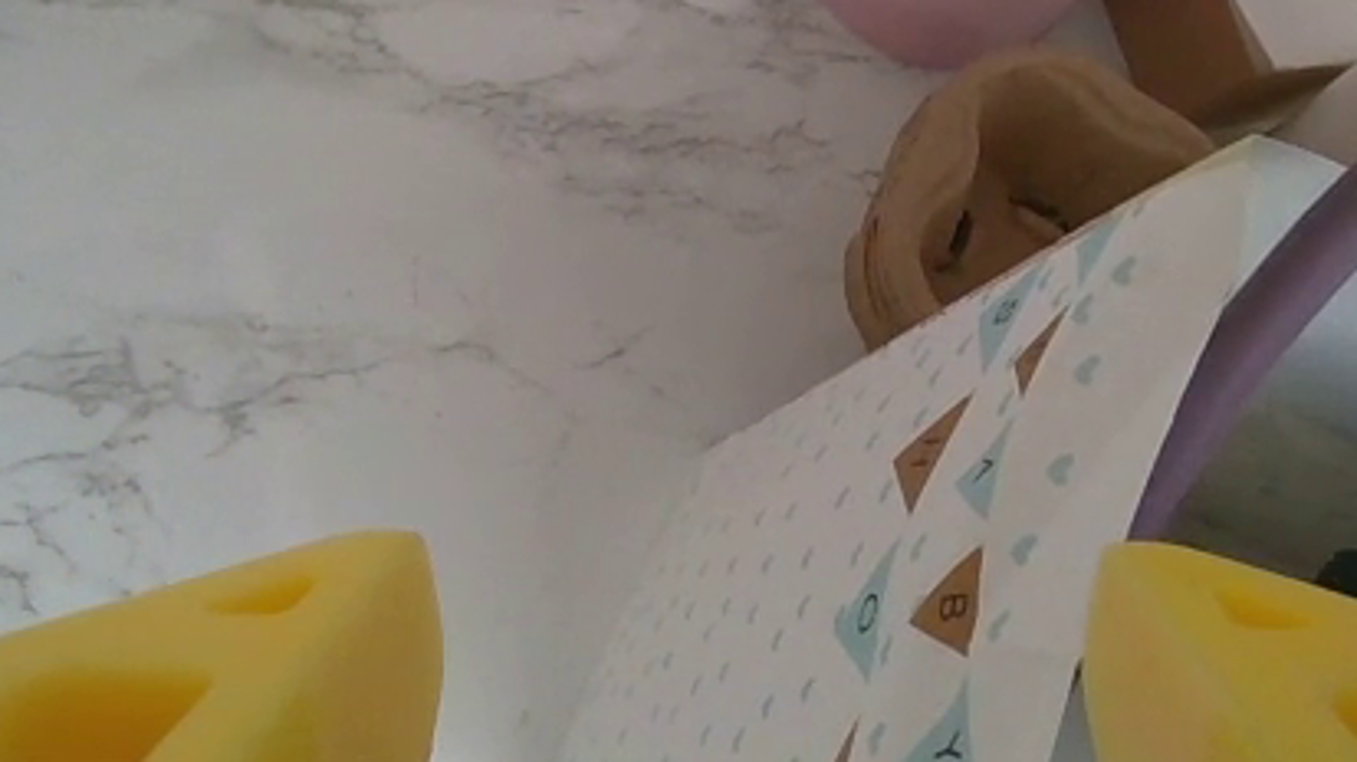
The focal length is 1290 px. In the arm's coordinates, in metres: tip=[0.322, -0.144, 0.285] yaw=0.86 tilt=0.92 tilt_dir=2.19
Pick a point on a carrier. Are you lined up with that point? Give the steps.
Carrier: at (1007, 195)
Going straight down, the gripper lands at: (461, 672)
Gap right in the image ~ 0.150 m
Gap up in the image ~ 0.142 m
Image right, in the arm's axes = (cos(yaw), sin(yaw)) = (cos(0.86), sin(0.86)) = (0.652, 0.758)
Image up, in the arm's axes = (-sin(yaw), cos(yaw)) = (-0.758, 0.652)
Move = gap right * image right + gap up * image up = 0.150 * (0.652, 0.758) + 0.142 * (-0.758, 0.652) = (-0.010, 0.206) m
Target = tip + move = (0.322, -0.144) + (-0.010, 0.206) = (0.312, 0.062) m
Length of the move = sqrt((-0.010)**2 + 0.206**2) = 0.206 m
Lined up (within 0.02 m)? 0.206 >= 0.02, so no
